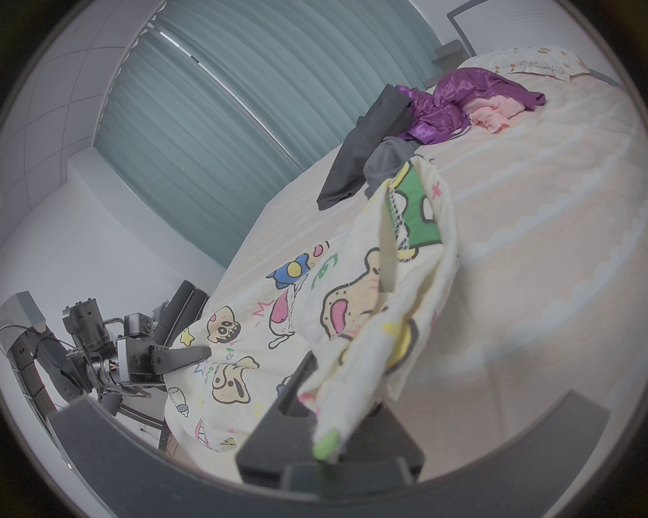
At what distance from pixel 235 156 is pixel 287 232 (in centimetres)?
137.8

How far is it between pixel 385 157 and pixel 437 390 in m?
0.303

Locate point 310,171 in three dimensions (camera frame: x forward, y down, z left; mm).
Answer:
(989, -529, 79)

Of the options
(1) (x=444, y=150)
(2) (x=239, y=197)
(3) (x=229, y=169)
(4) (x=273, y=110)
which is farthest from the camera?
(2) (x=239, y=197)

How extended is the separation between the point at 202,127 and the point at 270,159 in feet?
2.340

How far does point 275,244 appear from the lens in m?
0.493

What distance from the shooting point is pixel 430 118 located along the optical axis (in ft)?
0.883

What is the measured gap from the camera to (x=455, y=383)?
78mm

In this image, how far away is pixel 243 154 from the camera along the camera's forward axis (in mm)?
1318

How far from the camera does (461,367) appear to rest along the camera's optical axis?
0.081m

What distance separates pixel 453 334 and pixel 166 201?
2.481 m

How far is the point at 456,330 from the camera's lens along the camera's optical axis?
0.323 feet

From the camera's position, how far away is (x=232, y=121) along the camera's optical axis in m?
1.115

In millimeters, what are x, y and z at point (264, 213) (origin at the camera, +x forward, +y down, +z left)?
(1095, -300, 388)

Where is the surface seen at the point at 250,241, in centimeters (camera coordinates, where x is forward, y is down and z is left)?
(78.3, -8.3, 34.2)

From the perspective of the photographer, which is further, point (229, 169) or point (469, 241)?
point (229, 169)

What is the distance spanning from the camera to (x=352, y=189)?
36.5cm

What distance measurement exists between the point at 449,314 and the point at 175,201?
7.813 ft

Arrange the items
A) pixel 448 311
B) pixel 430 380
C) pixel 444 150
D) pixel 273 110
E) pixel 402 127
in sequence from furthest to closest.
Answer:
pixel 273 110 → pixel 402 127 → pixel 444 150 → pixel 448 311 → pixel 430 380

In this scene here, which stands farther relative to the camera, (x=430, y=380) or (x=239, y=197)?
(x=239, y=197)

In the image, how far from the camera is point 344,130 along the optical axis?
47.40 inches

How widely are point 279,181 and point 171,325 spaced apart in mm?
1821
